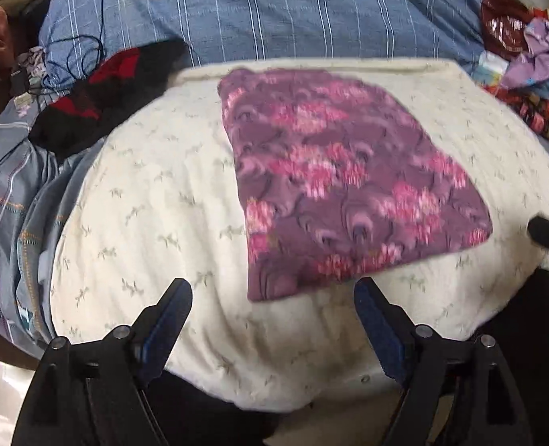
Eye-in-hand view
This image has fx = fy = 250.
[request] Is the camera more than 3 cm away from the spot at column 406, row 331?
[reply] Yes
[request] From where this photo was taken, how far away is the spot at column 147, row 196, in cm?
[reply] 21.4 cm
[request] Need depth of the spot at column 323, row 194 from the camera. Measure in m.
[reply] 0.181 m
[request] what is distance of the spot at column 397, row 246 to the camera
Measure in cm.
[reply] 16.3 cm
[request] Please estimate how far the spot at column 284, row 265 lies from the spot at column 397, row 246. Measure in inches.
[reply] 3.3 in
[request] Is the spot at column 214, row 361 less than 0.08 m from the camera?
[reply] No
